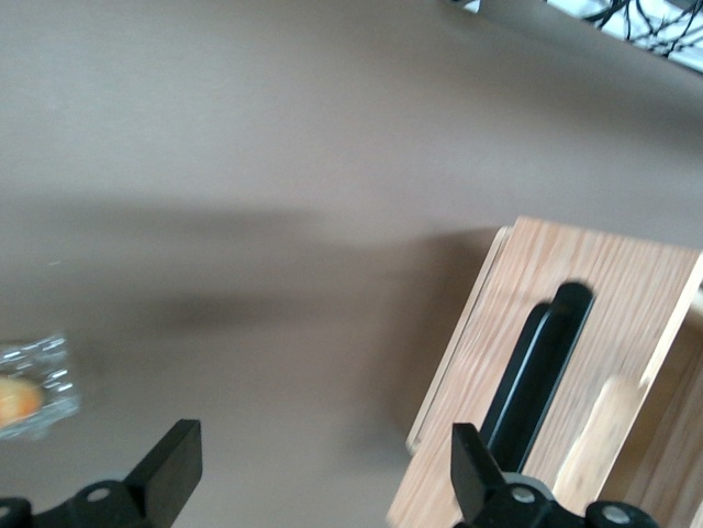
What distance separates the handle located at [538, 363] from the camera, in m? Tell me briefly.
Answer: From where the picture was taken, the handle located at [538, 363] is about 0.28 m away.
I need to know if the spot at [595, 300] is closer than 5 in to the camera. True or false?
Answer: False.
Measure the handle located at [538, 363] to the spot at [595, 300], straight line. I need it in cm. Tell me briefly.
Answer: As the crow flies, the handle located at [538, 363] to the spot at [595, 300] is 7 cm.
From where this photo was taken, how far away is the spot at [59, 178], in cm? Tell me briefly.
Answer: In camera coordinates, the spot at [59, 178] has a depth of 36 cm.
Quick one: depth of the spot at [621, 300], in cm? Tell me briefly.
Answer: The distance between the lens and the spot at [621, 300] is 30 cm.
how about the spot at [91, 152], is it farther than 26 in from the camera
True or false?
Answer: False.
